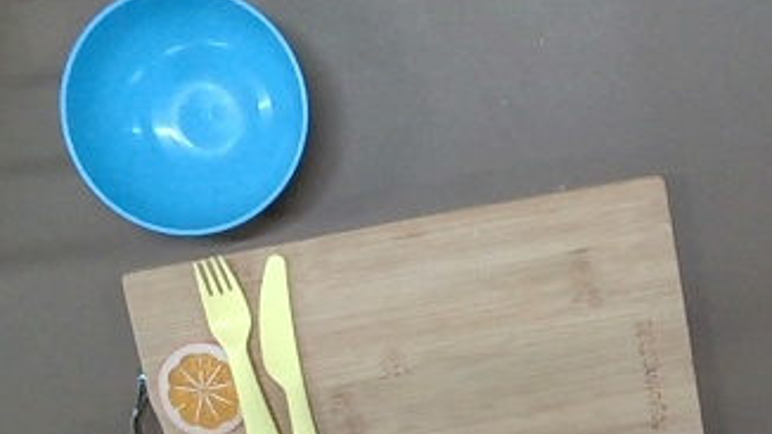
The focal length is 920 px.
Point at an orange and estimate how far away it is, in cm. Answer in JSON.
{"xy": [197, 392], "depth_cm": 55.5}
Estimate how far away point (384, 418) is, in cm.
56.0
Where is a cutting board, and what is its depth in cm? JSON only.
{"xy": [498, 349], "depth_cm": 55.4}
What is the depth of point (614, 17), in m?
0.54
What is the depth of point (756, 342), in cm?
56.9
